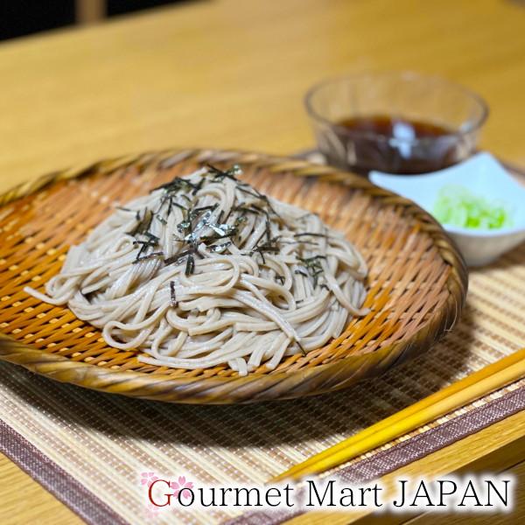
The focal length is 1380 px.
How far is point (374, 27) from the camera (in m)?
1.160
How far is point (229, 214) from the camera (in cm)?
71.3
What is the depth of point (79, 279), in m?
0.708
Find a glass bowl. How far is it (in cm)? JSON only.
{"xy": [394, 122], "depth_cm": 89.3}
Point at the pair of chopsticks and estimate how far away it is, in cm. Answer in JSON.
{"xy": [414, 415], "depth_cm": 66.1}
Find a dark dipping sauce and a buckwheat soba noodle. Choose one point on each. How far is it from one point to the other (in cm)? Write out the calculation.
Dark dipping sauce: at (395, 144), depth ≈ 84.2 cm
Buckwheat soba noodle: at (213, 276), depth ≈ 68.8 cm
Difference across the image ≈ 13.2 cm
Depth difference = 84.2 − 68.8 = 15.4 cm
Total distance = √(difference across the image² + depth difference²) = √(13.2² + 15.4²) = 20.3 cm
